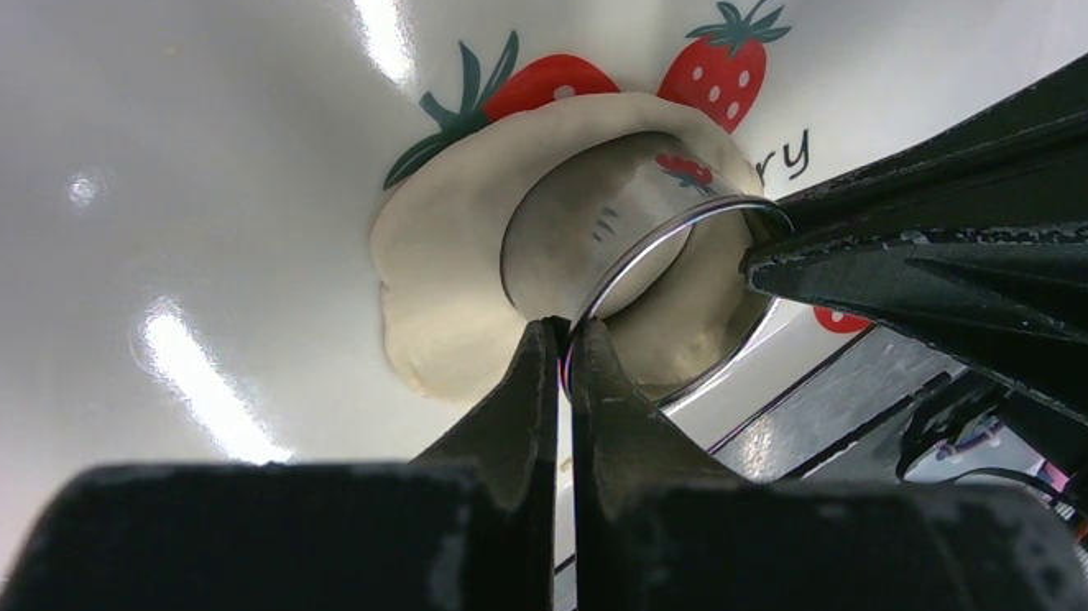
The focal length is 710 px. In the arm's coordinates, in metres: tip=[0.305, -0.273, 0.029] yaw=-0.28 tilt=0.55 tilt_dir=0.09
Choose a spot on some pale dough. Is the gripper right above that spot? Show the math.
Pale dough: at (451, 322)
Going straight down, the gripper lands at: (539, 295)
Error right in the image ≈ -0.017 m
Error up in the image ≈ -0.008 m
Image right, in the arm's axes = (cos(yaw), sin(yaw)) = (cos(-0.28), sin(-0.28)) = (0.961, -0.276)
Image up, in the arm's axes = (-sin(yaw), cos(yaw)) = (0.276, 0.961)
Move = error right × image right + error up × image up = -0.017 × (0.961, -0.276) + (-0.008) × (0.276, 0.961) = (-0.019, -0.003) m
Target = tip + move = (0.305, -0.273) + (-0.019, -0.003) = (0.286, -0.276) m
Length of the move = √((-0.019)² + (-0.003)²) = 0.019 m
Lined up (within 0.02 m)? 0.019 < 0.02, so yes
